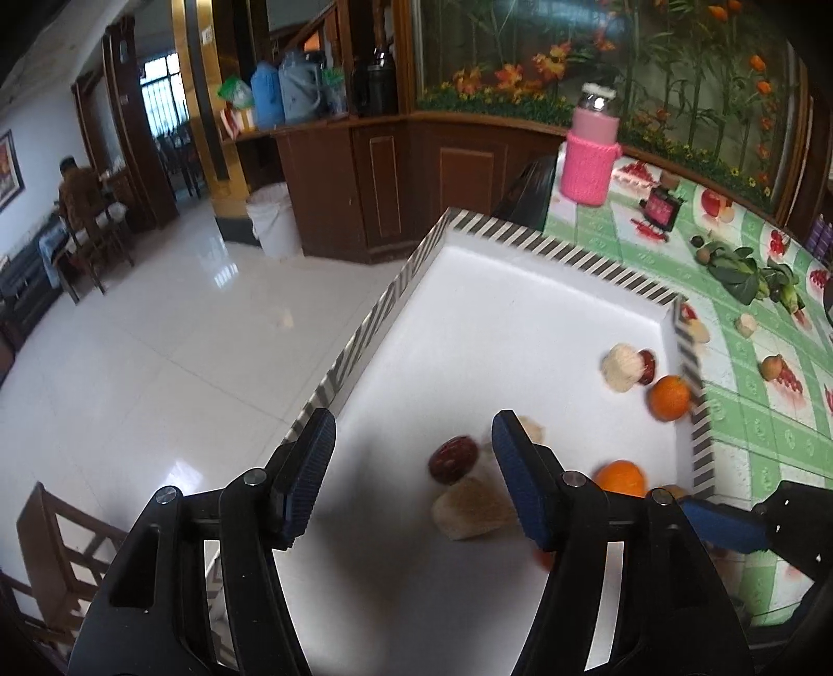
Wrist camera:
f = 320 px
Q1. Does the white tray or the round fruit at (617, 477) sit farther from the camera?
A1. The white tray

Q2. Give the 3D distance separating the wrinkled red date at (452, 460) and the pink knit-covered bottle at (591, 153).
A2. 43.9 centimeters

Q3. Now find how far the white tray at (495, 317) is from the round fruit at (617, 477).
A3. 13.7 centimeters

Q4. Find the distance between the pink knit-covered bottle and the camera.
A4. 34.0 centimeters

